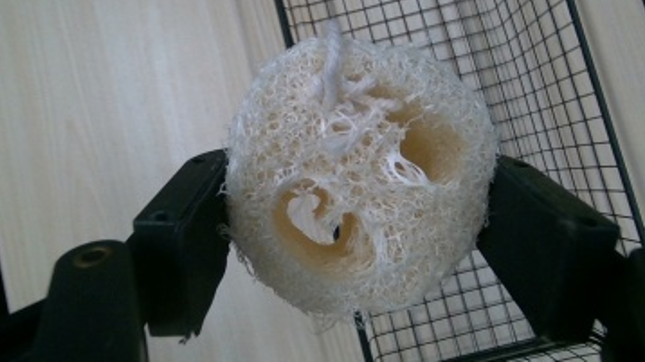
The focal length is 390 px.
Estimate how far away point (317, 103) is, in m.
0.065
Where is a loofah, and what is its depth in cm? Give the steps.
Position in the image: (361, 148)
Endpoints: (293, 303), (418, 53)
Size in pixels = sqrt((418 - 293)**2 + (303 - 53)**2) = 280 px
Real size ~ 5.1 cm
Distance = focal length * real size / size in pixels = 390 * 5.1 / 280 = 7.1 cm
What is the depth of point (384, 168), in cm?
6.8
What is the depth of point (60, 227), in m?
0.279
